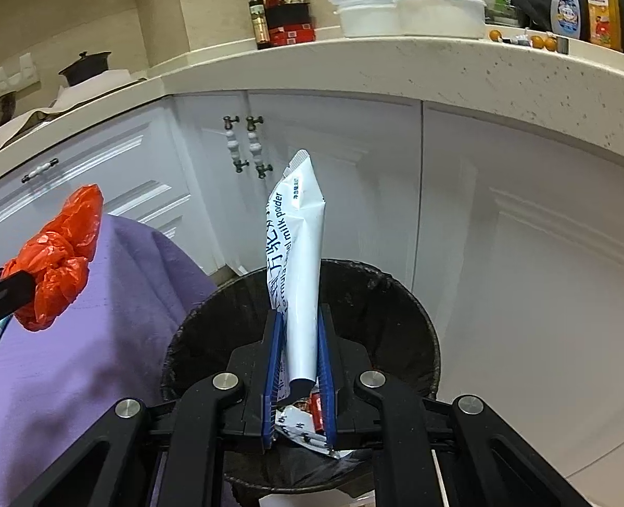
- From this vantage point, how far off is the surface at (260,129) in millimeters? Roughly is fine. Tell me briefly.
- Estimated at 526 mm.
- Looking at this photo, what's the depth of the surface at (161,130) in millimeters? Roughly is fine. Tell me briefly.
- Somewhere near 778 mm.
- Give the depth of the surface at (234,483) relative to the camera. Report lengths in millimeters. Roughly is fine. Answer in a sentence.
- The surface at (234,483) sits about 192 mm away.
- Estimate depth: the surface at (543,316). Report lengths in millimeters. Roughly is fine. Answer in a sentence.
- I'd say 282 mm.
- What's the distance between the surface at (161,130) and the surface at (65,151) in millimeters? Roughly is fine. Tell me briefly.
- About 281 mm, straight-line.
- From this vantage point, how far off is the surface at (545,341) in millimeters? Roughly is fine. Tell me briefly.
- 291 mm from the camera.
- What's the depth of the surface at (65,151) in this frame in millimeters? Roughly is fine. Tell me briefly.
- Somewhere near 608 mm.
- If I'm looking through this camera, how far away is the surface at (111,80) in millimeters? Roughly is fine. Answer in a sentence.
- The camera is 718 mm from the surface at (111,80).
